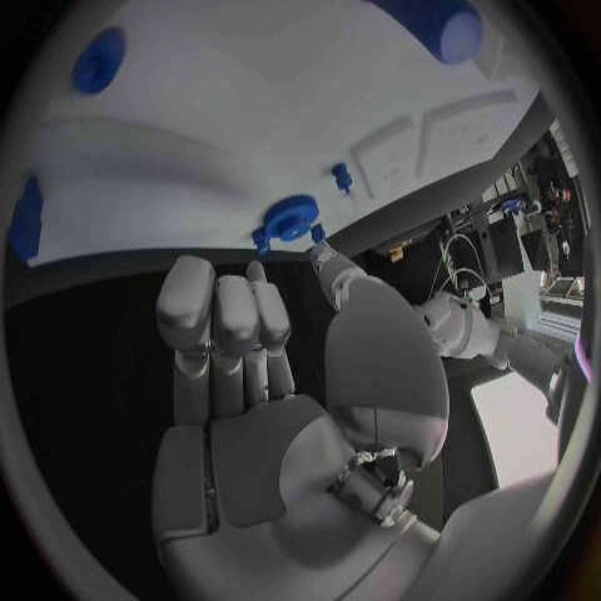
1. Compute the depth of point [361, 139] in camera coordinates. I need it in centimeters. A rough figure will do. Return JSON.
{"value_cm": 10}
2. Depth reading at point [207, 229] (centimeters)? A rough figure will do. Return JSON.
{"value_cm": 14}
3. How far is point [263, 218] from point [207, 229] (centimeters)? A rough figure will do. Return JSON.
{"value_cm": 6}
